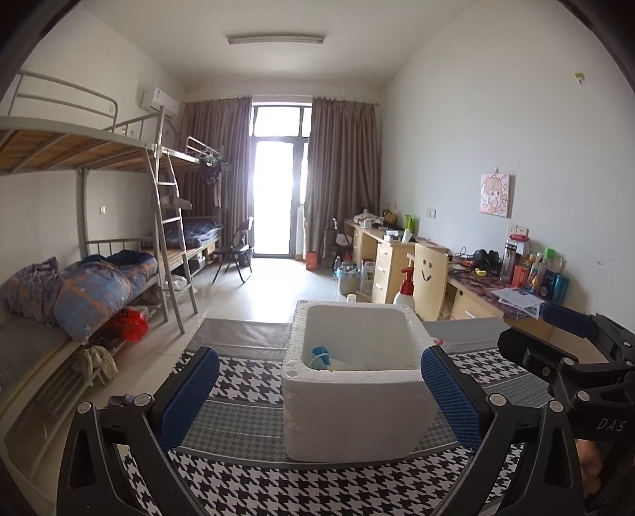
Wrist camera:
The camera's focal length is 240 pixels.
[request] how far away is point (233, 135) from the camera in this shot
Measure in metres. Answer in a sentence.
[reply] The depth is 3.17m.
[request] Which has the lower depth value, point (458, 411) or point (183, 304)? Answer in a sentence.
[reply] Point (458, 411) is nearer.
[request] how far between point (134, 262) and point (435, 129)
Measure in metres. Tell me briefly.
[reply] About 2.92m.
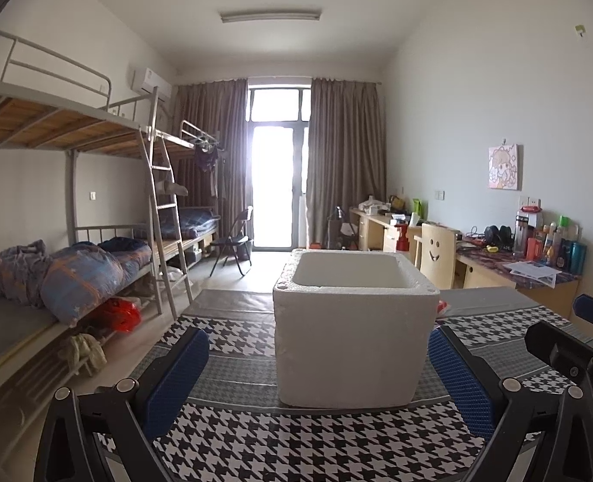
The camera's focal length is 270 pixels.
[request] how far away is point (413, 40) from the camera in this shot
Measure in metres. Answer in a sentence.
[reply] The depth is 2.31m.
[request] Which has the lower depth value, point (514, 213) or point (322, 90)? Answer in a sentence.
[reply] Point (514, 213) is nearer.
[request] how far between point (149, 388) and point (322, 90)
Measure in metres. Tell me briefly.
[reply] About 4.21m.
